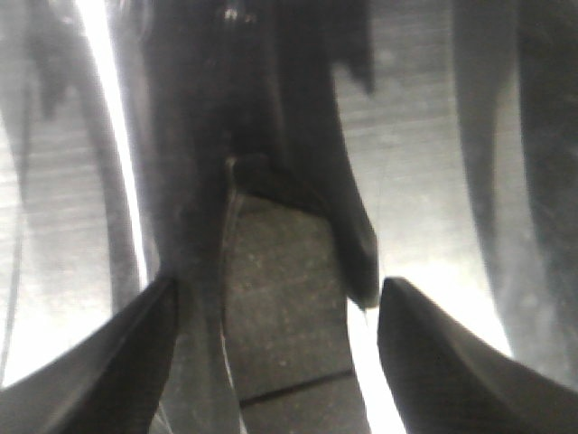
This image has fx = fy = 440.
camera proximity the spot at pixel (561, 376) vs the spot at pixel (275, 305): The spot at pixel (275, 305)
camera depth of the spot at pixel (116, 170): 116 millimeters
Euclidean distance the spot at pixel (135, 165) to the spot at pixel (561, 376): 154 millimeters
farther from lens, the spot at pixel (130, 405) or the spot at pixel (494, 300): The spot at pixel (494, 300)
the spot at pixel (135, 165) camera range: 117 millimeters
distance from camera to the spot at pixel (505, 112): 128 millimeters
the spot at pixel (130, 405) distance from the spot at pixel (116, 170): 58 millimeters
